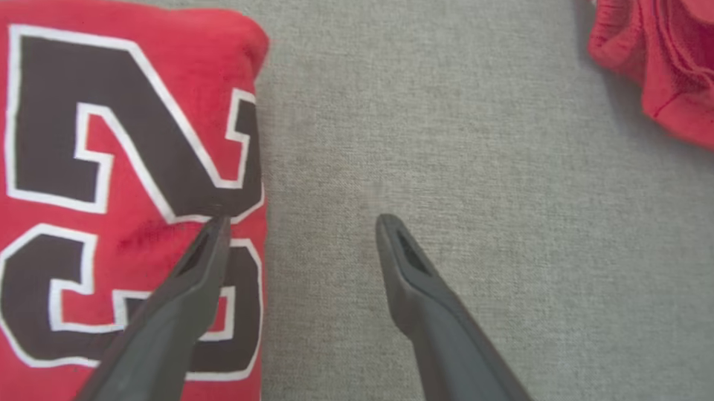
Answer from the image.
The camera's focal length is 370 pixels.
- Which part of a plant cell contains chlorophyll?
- The chloroplasts
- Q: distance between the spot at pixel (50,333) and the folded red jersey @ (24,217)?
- About 3.2cm.
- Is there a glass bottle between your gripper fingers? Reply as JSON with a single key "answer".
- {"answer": "no"}
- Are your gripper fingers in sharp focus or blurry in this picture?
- Somewhat blurry
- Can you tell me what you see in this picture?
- Two dark gripper fingers reach over a grey woven surface, with a folded red cloth bearing black, white-outlined numbers on the left and another piece of red fabric in the top right corner.
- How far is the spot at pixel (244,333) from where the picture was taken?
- About 10.6cm.
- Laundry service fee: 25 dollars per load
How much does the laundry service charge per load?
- 25 dollars
